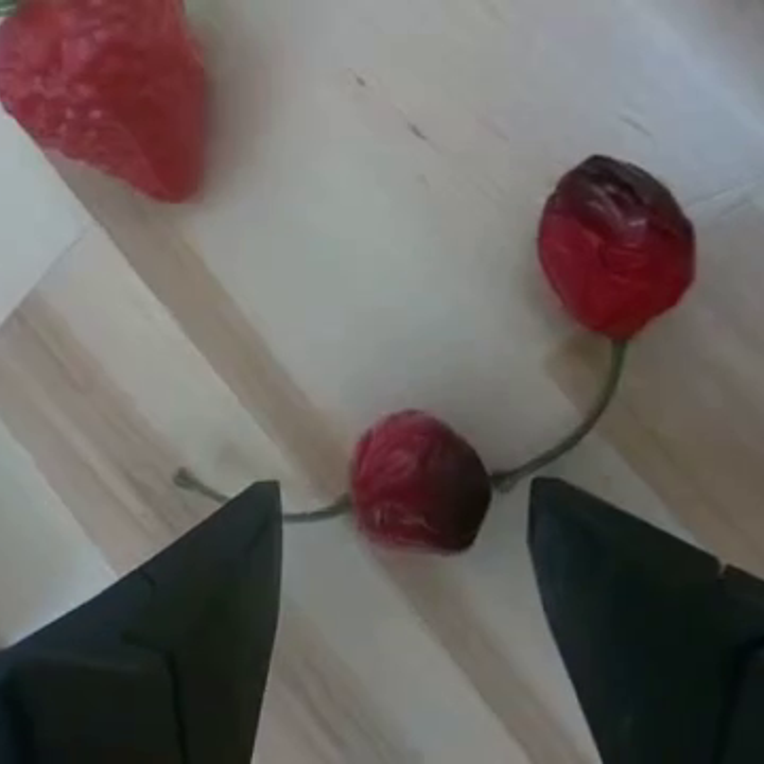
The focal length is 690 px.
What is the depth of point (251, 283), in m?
0.120
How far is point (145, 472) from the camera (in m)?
0.129
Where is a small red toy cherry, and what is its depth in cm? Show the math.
Position in the image: (417, 470)
Endpoints: (350, 471), (491, 489)
Apparent span = √((491 − 350)² + (489 − 471)²) = 142 px
True span ≈ 2.2 cm
Distance = focal length × true span / apparent span = 690 × 2.2 / 142 = 10.7 cm
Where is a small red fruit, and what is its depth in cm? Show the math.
Position in the image: (100, 77)
Endpoints: (1, 100), (206, 100)
Apparent span = 206 − 1 = 205 px
True span ≈ 3.1 cm
Distance = focal length × true span / apparent span = 690 × 3.1 / 205 = 10.4 cm
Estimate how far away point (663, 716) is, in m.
0.070
